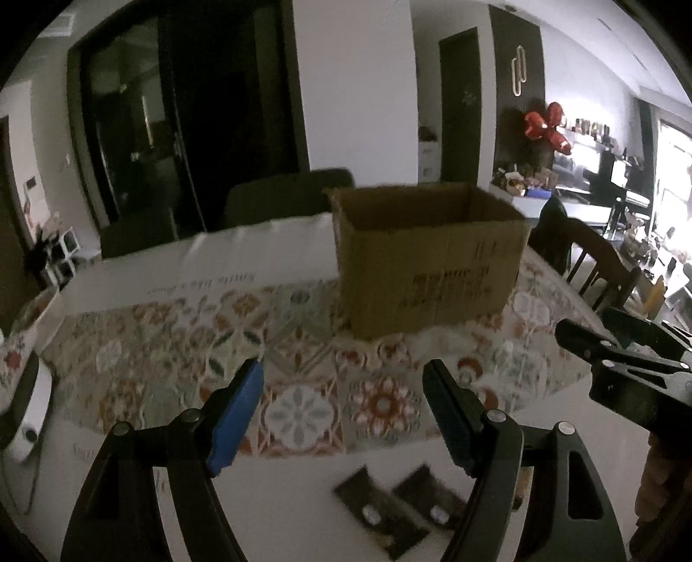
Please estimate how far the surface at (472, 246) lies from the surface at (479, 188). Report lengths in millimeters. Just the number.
159
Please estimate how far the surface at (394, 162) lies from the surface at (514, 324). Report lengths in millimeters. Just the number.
1238
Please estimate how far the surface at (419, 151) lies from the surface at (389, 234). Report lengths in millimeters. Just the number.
3453
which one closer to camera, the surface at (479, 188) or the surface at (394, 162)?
surface at (479, 188)
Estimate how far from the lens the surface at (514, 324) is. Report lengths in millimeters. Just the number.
326
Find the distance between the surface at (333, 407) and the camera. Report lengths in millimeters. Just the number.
263
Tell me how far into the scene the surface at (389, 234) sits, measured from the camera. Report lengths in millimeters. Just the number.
239
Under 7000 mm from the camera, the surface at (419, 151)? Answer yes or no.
yes
